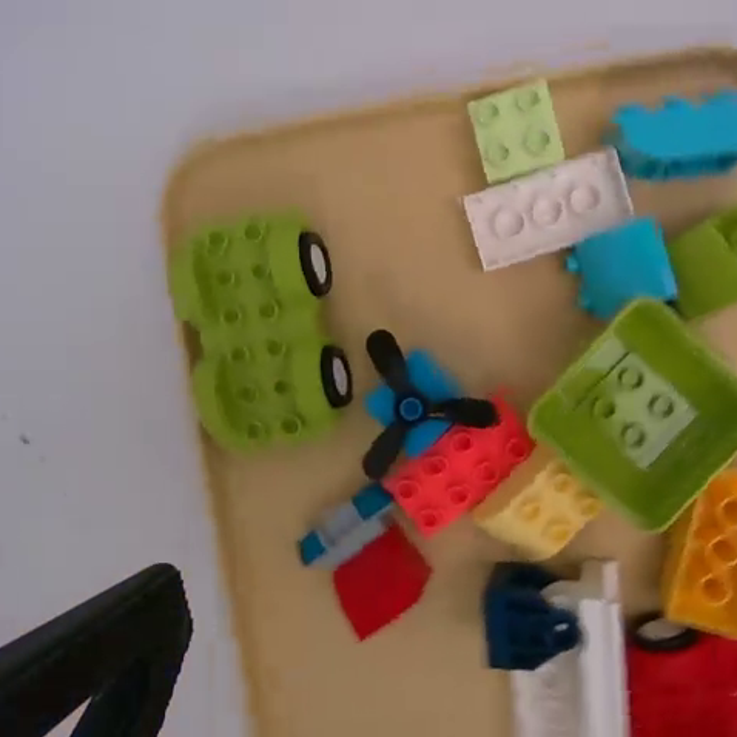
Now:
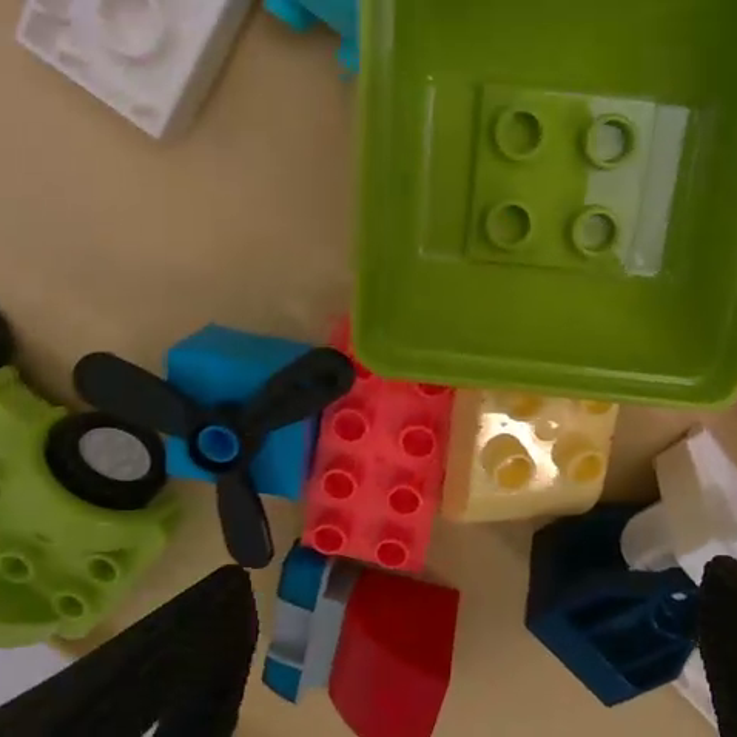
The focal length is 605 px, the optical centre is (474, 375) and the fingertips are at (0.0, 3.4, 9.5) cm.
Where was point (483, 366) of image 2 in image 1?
[567, 455]
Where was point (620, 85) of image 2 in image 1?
[681, 390]
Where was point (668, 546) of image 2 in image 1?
[574, 597]
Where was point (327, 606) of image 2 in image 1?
[373, 524]
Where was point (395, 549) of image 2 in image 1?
[431, 518]
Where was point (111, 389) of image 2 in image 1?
[378, 351]
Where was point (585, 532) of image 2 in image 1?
[529, 573]
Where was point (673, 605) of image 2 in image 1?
[557, 628]
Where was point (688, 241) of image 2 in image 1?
[668, 465]
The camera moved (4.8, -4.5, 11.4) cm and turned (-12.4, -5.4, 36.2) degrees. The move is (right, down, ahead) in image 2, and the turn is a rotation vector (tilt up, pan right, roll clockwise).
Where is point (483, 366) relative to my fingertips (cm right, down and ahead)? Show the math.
Match in image 1: (567, 455)
Lens distortion: small
With the camera's turn undone = (567, 455) rotated by (12.4, 5.4, -36.2) degrees = (613, 242)
Disparity in x = 613 - 483 = 130 px
Pixels from centre = 613 - 474 = 139 px
Depth = (focal length × move right - pixels from centre × move ahead) / disparity = (605 × 4.8 - 139 × 11.4) / 130 = (2904 - 1584.6) / 130 = 1319.4 / 130 = 10.1 cm
Right of the camera = (x - centre x) × depth / focal length = (483 - 474) × 10.1 / 605 = 0.2 cm
Down from the camera = (y - centre y) × depth / focal length = (366 - 375) × 10.1 / 605 = -0.2 cm
From the fingertips = (right, down, depth) - fingertips = (0.2, -0.2, 10.1) - (0.0, 3.4, 9.5) = (0.2, -3.6, 0.6) cm
Between the fingers? no
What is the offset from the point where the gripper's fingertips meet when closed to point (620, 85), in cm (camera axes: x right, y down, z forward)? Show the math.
Match in image 1: (681, 390)
Lens distortion: small
With the camera's turn undone = (681, 390) rotated by (12.4, 5.4, -36.2) degrees = (677, 109)
Disparity in x = 677 - 620 = 57 px
Pixels from centre = 677 - 474 = 203 px
Depth = (focal length × move right - pixels from centre × move ahead) / disparity = (605 × 4.8 - 203 × 11.4) / 57 = (2904 - 2314.2) / 57 = 589.8 / 57 = 10.3 cm
Right of the camera = (x - centre x) × depth / focal length = (620 - 474) × 10.3 / 605 = 2.5 cm
Down from the camera = (y - centre y) × depth / focal length = (85 - 375) × 10.3 / 605 = -4.9 cm
From the fingertips = (right, down, depth) - fingertips = (2.5, -4.9, 10.3) - (0.0, 3.4, 9.5) = (2.5, -8.3, 0.8) cm
Between the fingers? no
